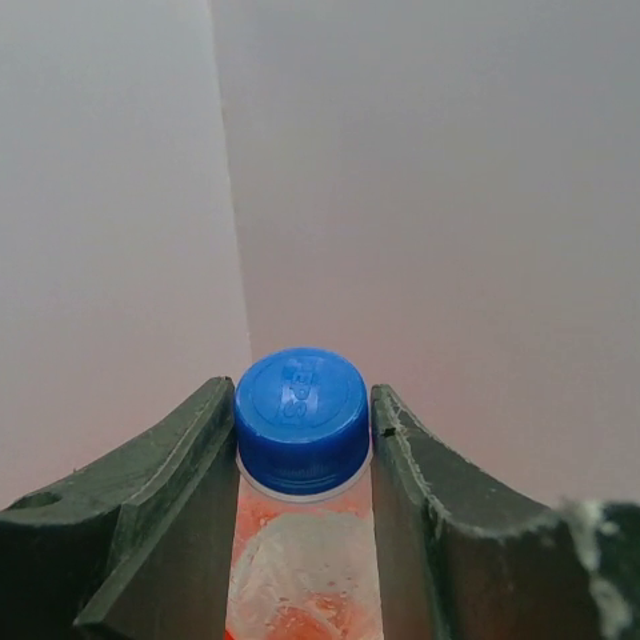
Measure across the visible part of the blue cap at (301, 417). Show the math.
True size ≈ 3.3 cm
Endpoints: (298, 348), (306, 494)
Apparent size = √((306 − 298)² + (494 − 348)²) = 146 px
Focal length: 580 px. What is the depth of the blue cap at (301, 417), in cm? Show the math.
Distance from the camera = focal length × true size ÷ apparent size = 580 × 3.3 ÷ 146 = 13.1 cm
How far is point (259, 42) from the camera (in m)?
0.562
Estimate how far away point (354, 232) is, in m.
0.614
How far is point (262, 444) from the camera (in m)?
0.120
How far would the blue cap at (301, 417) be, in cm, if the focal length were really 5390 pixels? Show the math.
Distance from the camera = focal length × true size ÷ apparent size = 5390 × 3.3 ÷ 146 = 121.8 cm
